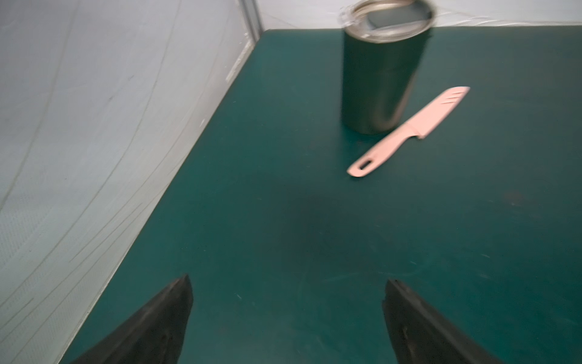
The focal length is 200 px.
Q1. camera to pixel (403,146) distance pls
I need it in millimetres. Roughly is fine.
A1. It's about 259 mm away.

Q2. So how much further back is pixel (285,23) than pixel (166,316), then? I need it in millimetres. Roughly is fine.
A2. Depth difference is 390 mm.

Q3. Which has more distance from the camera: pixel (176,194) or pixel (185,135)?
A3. Pixel (185,135) is deeper.

